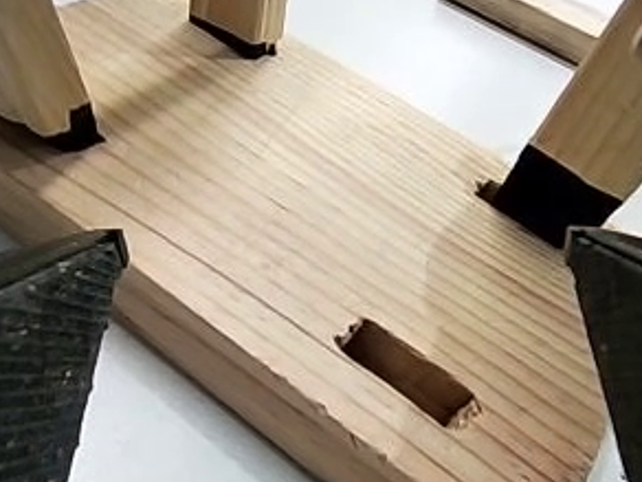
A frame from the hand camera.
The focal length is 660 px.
depth at the point at x=119, y=238:
10.0 cm
depth at the point at x=207, y=271:
16.9 cm
depth at the point at x=223, y=223:
18.4 cm
depth at the point at x=117, y=122:
20.4 cm
depth at the point at x=163, y=322:
17.1 cm
depth at the point at x=27, y=148:
18.6 cm
the point at x=341, y=287 observed depth:
17.7 cm
point-to-point distance the point at x=27, y=148–the point at x=119, y=238:
10.3 cm
